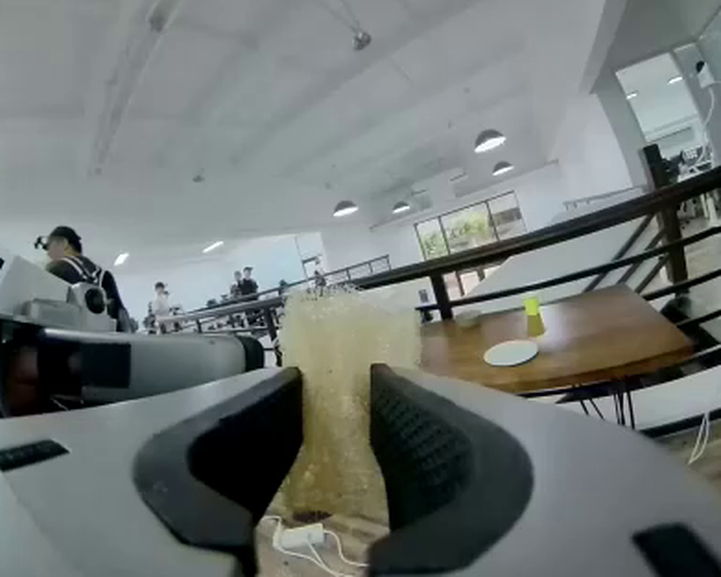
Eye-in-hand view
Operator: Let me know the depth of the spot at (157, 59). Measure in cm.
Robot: Around 184.1 centimeters.
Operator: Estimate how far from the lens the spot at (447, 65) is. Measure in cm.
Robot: Depth: 330.4 centimeters.
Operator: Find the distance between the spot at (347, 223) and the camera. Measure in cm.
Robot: Looks like 618.2 centimeters.
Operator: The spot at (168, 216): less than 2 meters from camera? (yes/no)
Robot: no
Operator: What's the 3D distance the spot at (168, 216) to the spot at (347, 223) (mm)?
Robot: 3745 millimeters
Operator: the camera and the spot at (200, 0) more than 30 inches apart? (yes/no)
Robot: yes
